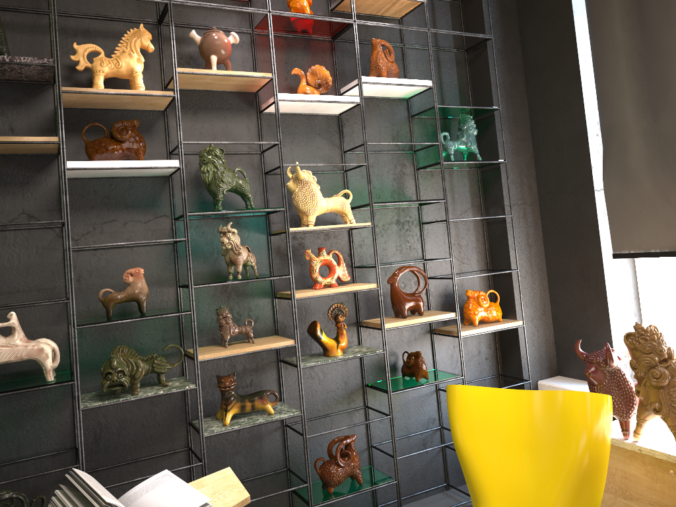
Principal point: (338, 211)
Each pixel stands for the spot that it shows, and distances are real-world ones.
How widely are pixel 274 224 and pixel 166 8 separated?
121 centimetres

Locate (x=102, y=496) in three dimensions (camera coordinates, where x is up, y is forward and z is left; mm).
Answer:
(-948, 1938, 781)

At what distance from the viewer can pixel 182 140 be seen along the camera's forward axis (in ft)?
8.93

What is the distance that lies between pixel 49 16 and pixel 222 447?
7.39 ft

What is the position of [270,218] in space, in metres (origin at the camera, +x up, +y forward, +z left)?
(-0.04, 3.17, 0.37)

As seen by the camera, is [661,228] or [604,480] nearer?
[604,480]

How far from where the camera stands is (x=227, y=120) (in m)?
3.11

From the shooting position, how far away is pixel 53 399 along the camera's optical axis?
8.59ft

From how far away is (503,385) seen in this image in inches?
149

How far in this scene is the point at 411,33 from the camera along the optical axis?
3.72 metres

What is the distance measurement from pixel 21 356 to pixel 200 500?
3.13 ft

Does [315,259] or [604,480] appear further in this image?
[315,259]

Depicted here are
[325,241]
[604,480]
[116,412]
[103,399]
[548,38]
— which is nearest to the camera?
[604,480]

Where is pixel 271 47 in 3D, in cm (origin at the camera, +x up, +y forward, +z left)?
(83, 297, 34)

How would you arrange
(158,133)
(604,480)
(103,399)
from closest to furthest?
(604,480), (103,399), (158,133)

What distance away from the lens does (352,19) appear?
3.21m

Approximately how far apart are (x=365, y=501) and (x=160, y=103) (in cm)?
240

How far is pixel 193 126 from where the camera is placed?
3026 millimetres

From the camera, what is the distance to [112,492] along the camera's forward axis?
2.69 meters

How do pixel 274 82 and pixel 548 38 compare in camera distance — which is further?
pixel 548 38

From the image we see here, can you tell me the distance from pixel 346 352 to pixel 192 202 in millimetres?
1133

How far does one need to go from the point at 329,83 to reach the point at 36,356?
6.43 ft

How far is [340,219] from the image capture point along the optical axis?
11.0 ft
